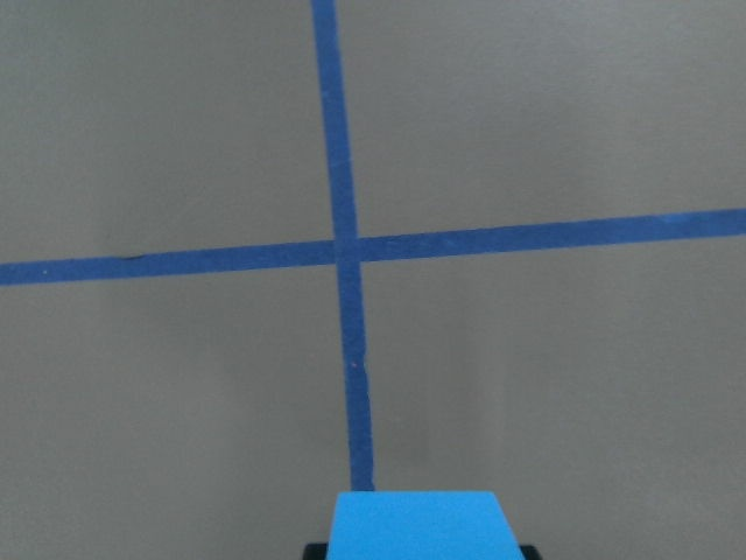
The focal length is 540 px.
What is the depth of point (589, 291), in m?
0.21
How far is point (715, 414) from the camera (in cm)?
20.4
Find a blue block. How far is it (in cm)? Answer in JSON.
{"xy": [379, 525], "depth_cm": 13.9}
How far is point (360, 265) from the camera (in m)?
0.22
